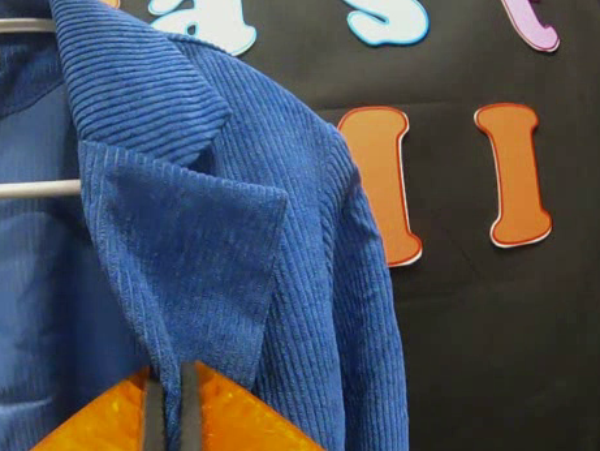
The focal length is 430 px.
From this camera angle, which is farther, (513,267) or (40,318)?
(513,267)

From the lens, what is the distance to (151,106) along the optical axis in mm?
166

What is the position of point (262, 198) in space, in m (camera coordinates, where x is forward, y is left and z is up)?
(0.181, 0.016, 0.013)

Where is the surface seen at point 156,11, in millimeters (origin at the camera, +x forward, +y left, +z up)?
(796, 294, 553)

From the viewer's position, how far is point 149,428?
9.4 cm

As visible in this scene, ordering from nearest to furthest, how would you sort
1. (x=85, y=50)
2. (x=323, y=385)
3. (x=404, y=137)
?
(x=85, y=50), (x=323, y=385), (x=404, y=137)

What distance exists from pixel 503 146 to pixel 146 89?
0.899 meters

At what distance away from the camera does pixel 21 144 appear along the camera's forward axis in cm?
16.5

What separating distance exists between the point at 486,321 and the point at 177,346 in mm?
865

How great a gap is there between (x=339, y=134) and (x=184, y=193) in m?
0.127

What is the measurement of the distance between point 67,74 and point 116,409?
0.493 feet

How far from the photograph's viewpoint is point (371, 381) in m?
0.246

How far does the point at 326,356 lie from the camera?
0.678 ft

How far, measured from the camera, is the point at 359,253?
249 millimetres

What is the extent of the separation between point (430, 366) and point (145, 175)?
861mm

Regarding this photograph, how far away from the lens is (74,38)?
151 mm

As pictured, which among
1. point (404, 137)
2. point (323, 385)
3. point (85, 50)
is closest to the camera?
point (85, 50)

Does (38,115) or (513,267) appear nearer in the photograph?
(38,115)

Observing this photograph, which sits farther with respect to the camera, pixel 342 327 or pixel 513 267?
pixel 513 267

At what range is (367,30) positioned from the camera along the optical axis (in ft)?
2.854

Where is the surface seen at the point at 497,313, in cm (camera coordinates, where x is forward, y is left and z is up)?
(86.0, -46.3, -22.5)

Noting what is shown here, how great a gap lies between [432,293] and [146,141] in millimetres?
793

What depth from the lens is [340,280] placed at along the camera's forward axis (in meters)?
0.248
